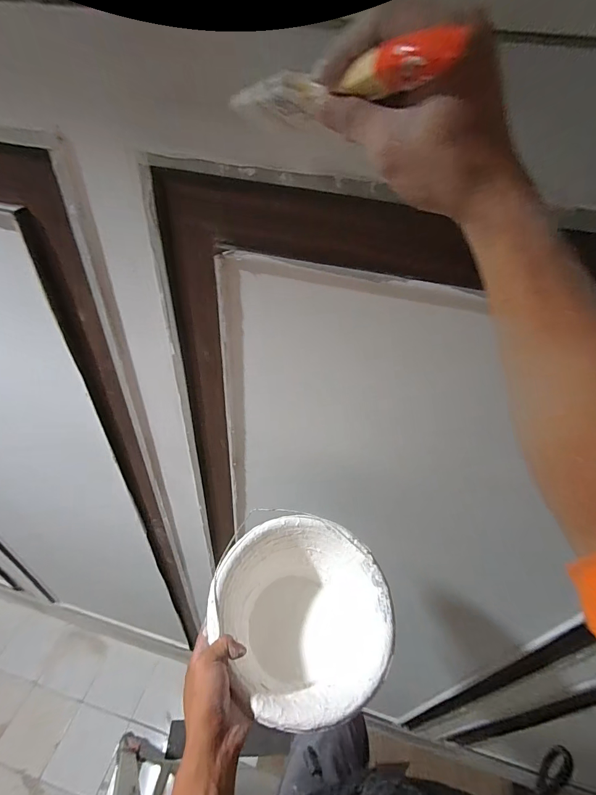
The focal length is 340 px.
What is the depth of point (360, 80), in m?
0.221
